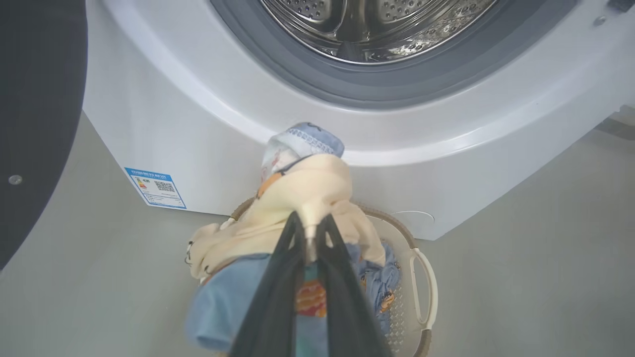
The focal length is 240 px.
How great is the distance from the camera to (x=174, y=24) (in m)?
0.204

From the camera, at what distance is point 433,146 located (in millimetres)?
308

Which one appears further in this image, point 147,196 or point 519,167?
point 147,196

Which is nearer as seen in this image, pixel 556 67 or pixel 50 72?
pixel 50 72

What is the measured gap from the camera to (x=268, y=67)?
23.7 cm

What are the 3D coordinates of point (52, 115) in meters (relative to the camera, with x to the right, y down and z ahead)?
(-0.178, -0.039, 0.158)

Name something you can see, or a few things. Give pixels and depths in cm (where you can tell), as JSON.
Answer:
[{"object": "beige cloth", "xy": [302, 194]}, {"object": "steel drum", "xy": [377, 24]}, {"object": "blue label sticker", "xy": [155, 187], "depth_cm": 38.4}]

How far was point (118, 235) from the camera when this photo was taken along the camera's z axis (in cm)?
41.4

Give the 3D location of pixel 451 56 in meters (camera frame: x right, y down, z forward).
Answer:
(0.141, -0.123, 0.256)

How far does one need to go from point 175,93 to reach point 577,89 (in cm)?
39.5

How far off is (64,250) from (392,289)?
521 millimetres

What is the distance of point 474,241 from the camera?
22.03 inches

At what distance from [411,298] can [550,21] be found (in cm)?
34.5

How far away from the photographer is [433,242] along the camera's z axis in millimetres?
537

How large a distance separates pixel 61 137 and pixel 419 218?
0.477m

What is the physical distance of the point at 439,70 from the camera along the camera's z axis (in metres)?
0.256

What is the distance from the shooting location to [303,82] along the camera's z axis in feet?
0.823

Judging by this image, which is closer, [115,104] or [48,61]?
[48,61]
